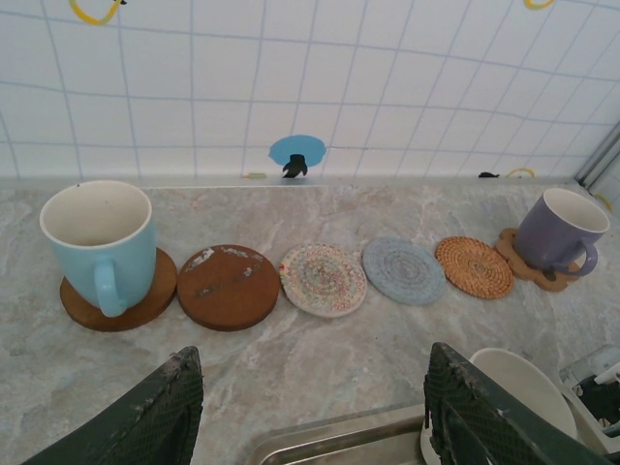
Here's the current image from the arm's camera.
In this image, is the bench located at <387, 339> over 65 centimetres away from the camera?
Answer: no
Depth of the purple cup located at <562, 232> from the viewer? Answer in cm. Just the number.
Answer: 47.7
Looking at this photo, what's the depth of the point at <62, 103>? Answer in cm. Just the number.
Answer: 45.5
